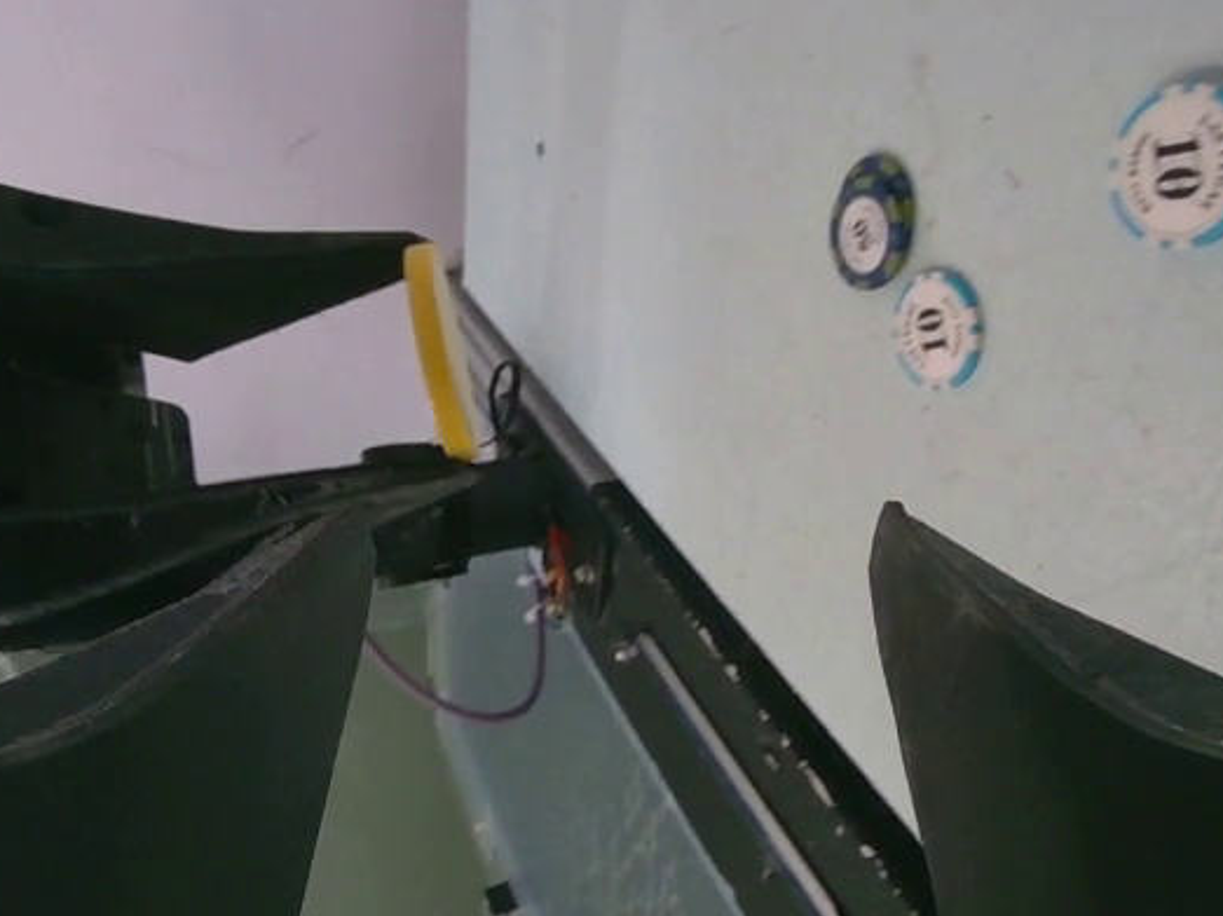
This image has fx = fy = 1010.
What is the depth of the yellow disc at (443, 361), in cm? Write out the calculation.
True size ≈ 4.9 cm
Opposite edges: (416, 243), (466, 460)
Apparent size = √((466 − 416)² + (460 − 243)²) = 223 px
Depth = focal length × true size ÷ apparent size = 1010 × 4.9 ÷ 223 = 22.2 cm
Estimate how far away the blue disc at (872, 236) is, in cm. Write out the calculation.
True size ≈ 4.7 cm
Opposite edges: (872, 155), (872, 289)
Apparent size = 289 − 155 = 134 px
Depth = focal length × true size ÷ apparent size = 1010 × 4.7 ÷ 134 = 35.4 cm
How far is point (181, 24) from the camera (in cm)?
73.8
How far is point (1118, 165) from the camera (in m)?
0.262
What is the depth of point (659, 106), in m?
0.497
